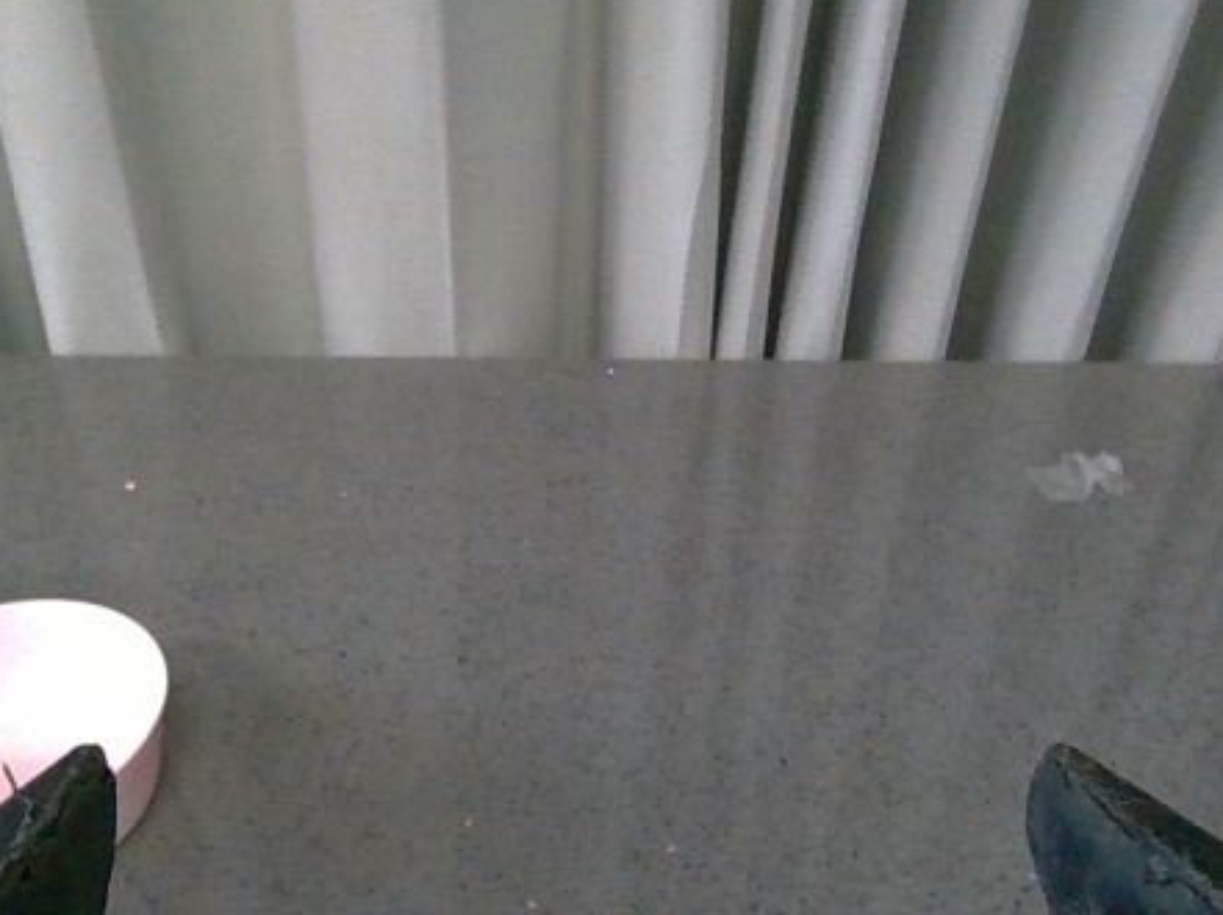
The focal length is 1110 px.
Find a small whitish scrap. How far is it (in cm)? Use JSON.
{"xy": [1069, 481], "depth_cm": 59.0}
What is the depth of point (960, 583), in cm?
51.0
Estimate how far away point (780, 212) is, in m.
0.655
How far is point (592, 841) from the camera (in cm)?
38.5
